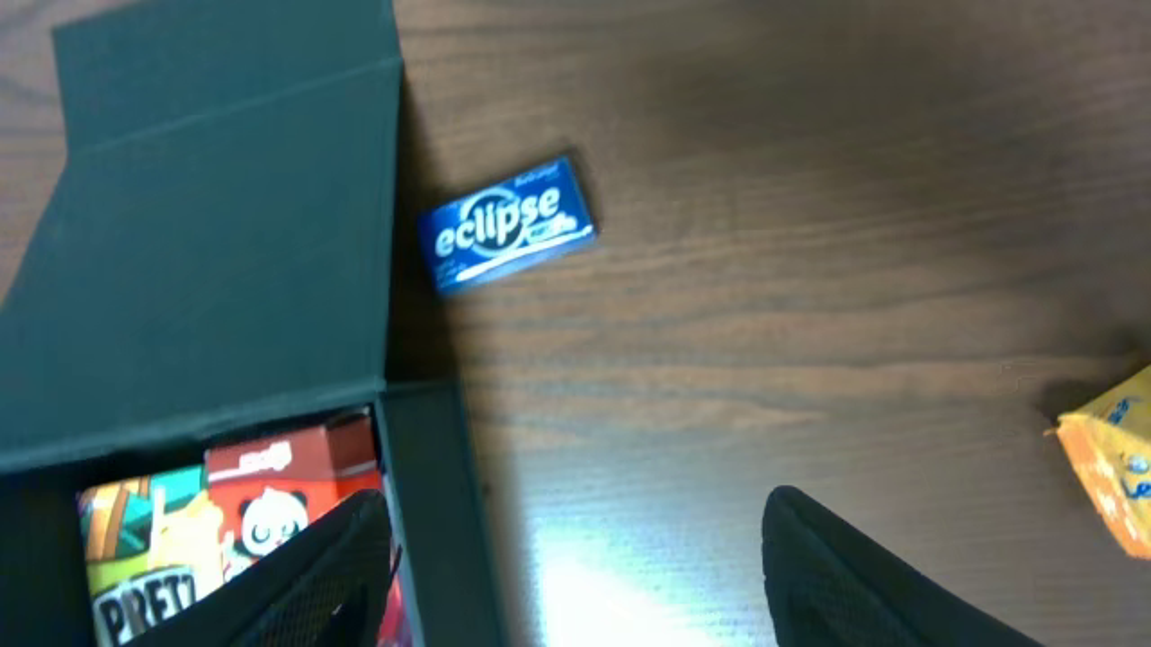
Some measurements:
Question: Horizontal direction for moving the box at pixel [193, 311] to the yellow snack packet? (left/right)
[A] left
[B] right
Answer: B

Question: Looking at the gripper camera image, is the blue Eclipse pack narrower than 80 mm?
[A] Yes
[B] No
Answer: A

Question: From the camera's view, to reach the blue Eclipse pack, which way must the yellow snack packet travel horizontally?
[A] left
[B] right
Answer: A

